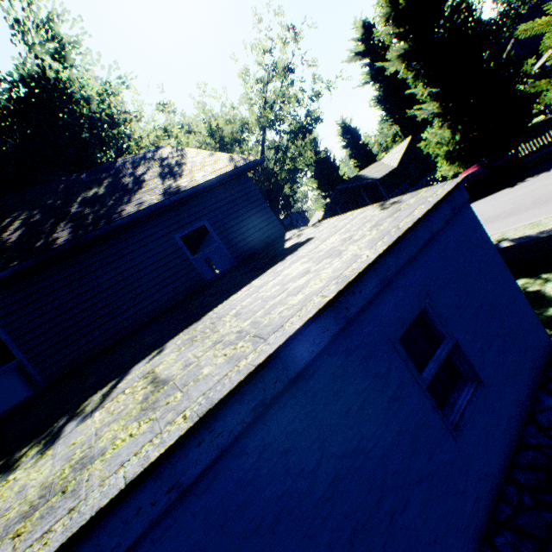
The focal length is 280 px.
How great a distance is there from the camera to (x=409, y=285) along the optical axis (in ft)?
12.0

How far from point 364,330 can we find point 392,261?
101 cm

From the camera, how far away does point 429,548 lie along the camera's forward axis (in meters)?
2.93

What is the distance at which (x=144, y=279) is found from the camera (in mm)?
6906

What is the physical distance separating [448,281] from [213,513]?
157 inches

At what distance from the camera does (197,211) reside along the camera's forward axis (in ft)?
25.8

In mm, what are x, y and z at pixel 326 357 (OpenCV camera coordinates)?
(528, 852, 2887)

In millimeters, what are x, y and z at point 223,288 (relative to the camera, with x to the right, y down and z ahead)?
(-1126, 270, 5957)

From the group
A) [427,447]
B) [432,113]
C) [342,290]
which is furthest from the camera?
[432,113]

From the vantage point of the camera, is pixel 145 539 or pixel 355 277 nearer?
pixel 145 539

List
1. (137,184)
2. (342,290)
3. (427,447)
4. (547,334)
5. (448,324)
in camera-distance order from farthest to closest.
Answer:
(137,184)
(547,334)
(448,324)
(427,447)
(342,290)

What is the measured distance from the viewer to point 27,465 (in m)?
2.86

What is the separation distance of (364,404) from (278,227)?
22.1 ft

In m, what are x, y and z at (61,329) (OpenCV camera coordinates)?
(-4.65, 1.15, 5.99)

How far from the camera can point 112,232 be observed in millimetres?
6582

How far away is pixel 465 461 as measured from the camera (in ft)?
11.2

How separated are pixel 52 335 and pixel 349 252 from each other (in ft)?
20.9

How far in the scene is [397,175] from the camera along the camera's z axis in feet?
117

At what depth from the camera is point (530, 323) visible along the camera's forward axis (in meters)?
4.77

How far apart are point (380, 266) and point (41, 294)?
6873 millimetres

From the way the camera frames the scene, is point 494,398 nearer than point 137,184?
Yes

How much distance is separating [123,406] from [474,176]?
20317 millimetres

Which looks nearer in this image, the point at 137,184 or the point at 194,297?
the point at 194,297
